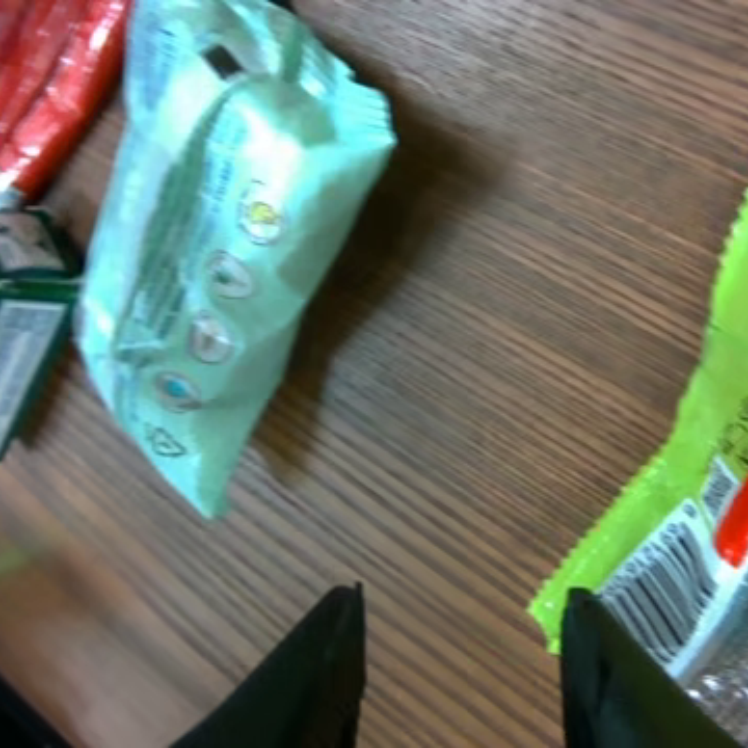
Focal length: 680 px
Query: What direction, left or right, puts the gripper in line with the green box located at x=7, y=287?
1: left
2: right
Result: 1
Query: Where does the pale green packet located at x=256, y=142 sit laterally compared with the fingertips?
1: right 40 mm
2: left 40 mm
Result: 2
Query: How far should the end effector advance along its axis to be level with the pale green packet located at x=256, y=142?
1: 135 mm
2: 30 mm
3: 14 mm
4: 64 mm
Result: 4
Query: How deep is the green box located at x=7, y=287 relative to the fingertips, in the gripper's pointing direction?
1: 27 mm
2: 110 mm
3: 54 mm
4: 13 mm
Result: 2
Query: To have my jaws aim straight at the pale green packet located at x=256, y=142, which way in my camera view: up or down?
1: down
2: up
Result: 2
